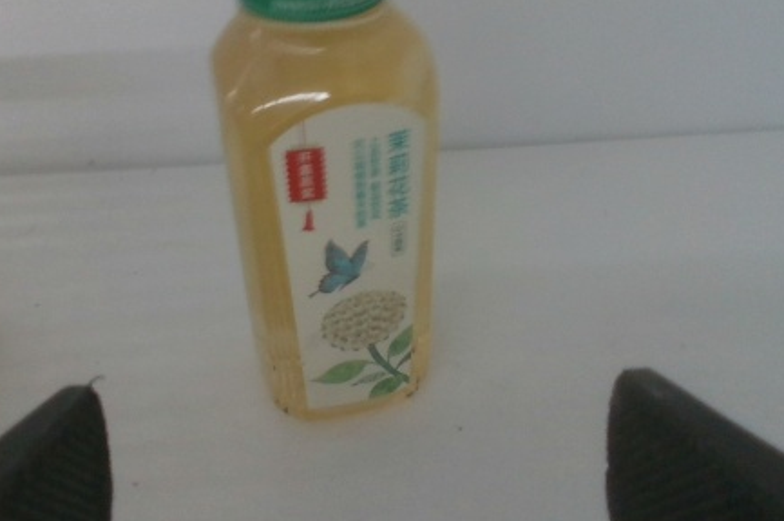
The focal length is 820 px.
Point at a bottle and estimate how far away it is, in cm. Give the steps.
Position in the image: (330, 212)
Edge pixels: (229, 166), (438, 140)
Apparent size = √((438 - 229)² + (166 - 140)²) = 211 px
Physical size ≈ 5.9 cm
Depth = focal length × physical size / apparent size = 820 × 5.9 / 211 = 22.9 cm
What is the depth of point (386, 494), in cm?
27.1
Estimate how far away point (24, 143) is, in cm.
43.2
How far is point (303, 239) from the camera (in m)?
0.23
